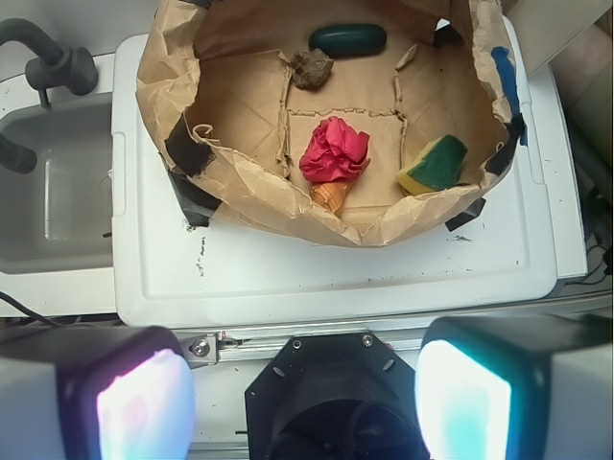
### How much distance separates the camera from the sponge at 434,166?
25.0 cm.

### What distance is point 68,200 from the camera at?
It's roughly 37.1 cm from the lens.

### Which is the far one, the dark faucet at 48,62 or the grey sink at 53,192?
The farther one is the grey sink.

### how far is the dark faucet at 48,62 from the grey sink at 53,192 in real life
roughly 15.7 cm

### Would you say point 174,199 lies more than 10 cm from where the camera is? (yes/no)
Yes.

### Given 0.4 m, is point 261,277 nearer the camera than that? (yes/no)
Yes.

